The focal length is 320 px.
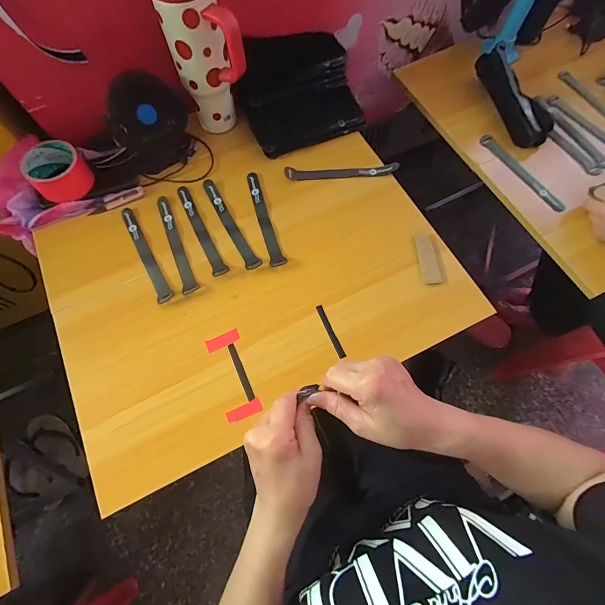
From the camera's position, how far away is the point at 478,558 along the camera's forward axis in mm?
252

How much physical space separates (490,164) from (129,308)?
686 mm

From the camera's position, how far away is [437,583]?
0.824 ft

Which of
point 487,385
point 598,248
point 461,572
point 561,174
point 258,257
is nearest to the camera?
point 461,572

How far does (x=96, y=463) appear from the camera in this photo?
0.40m

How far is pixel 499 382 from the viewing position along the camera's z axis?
101.9 cm

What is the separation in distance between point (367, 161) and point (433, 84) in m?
0.25

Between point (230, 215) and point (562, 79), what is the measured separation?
2.500 feet

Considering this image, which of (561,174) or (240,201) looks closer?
(240,201)

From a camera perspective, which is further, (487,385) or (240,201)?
(487,385)

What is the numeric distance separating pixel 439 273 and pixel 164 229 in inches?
17.63

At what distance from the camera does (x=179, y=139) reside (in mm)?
570

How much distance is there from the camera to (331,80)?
615 mm

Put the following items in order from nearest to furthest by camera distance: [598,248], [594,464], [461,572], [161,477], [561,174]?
1. [461,572]
2. [594,464]
3. [161,477]
4. [598,248]
5. [561,174]

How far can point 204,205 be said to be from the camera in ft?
1.80

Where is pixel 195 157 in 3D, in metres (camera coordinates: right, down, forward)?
(-0.195, -0.263, 0.583)

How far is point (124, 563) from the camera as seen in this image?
838 mm

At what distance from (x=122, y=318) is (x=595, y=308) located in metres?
0.93

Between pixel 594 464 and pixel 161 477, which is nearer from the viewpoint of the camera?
pixel 594 464

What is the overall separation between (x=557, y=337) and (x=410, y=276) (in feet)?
1.98

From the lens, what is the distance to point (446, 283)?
0.50 m

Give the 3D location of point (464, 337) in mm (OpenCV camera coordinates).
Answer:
(501, 108, 1018)

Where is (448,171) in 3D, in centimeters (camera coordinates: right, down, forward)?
(56.1, -50.6, 126.7)
